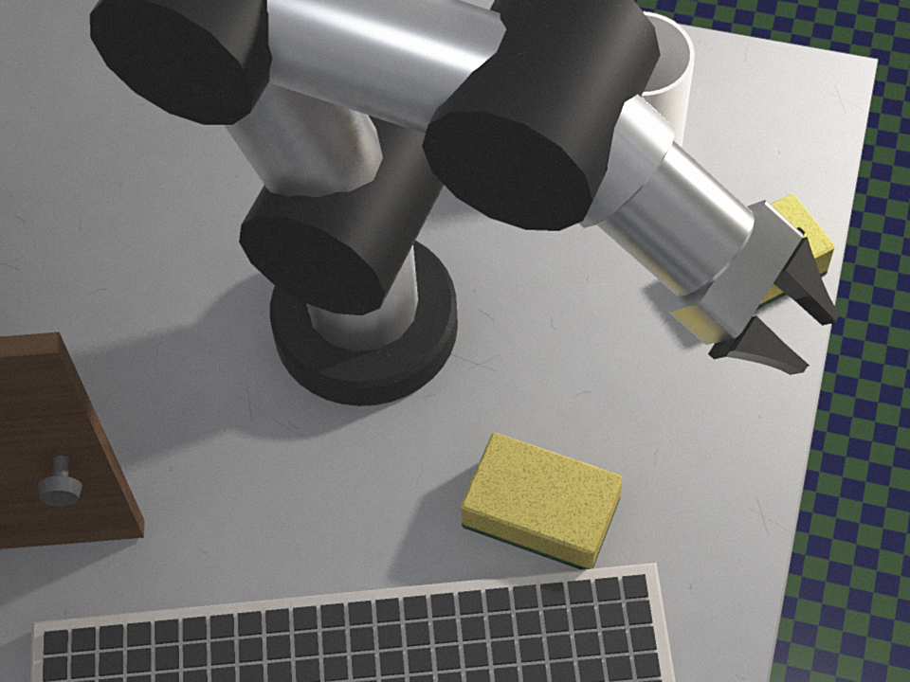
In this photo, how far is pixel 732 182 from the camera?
1.37m

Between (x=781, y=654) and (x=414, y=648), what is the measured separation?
1.09 m

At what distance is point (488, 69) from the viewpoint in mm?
978

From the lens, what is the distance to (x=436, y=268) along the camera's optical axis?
4.243 feet

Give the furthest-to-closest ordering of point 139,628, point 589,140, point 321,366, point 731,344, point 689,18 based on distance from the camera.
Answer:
1. point 689,18
2. point 321,366
3. point 139,628
4. point 731,344
5. point 589,140

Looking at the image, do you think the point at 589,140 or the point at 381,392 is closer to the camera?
the point at 589,140

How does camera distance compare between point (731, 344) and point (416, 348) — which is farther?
point (416, 348)

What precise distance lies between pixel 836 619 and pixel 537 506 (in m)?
1.09

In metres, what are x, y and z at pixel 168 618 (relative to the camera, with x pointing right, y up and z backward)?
(-0.197, -0.191, -1.181)

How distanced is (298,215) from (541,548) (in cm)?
29.6

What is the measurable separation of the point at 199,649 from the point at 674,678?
322mm

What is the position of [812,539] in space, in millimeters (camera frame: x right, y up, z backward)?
(464, -258, -2227)

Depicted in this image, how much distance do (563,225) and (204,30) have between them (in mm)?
238

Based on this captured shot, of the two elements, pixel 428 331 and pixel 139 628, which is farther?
pixel 428 331

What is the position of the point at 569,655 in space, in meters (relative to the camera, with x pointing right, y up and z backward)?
(0.077, -0.212, -1.157)

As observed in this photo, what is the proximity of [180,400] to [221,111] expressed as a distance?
327 millimetres

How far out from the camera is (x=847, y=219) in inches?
53.03

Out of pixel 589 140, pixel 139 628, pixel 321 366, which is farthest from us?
pixel 321 366

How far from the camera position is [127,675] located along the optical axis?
116.2 centimetres

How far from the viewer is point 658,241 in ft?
3.35

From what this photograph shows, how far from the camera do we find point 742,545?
1.21 metres

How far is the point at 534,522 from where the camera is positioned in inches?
46.69

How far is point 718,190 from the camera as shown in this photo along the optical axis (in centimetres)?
103.0
